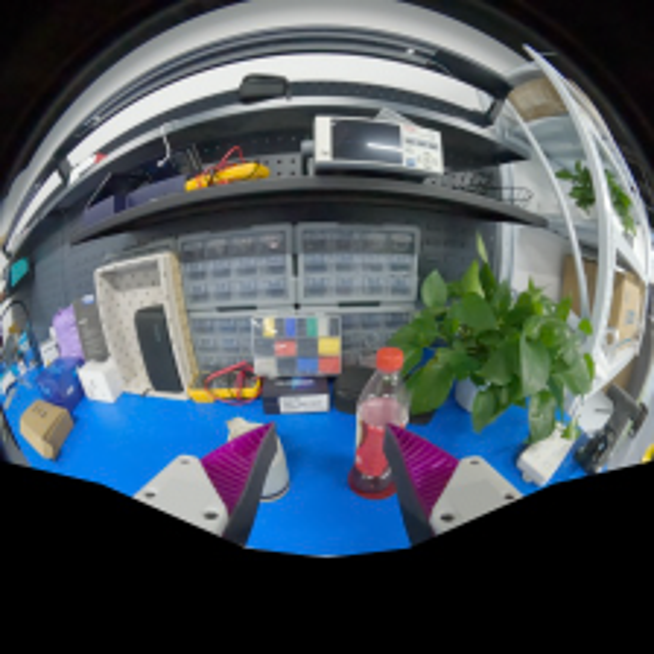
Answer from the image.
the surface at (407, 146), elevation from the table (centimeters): 51.2
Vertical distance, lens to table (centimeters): 35.5
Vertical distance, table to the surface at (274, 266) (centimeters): 29.6
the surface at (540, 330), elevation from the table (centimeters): 24.2
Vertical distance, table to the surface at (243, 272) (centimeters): 28.9
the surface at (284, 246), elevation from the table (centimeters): 34.0
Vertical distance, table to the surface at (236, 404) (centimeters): 0.0
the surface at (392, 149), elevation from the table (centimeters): 50.3
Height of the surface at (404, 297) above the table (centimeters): 21.5
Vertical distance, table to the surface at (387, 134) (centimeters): 53.0
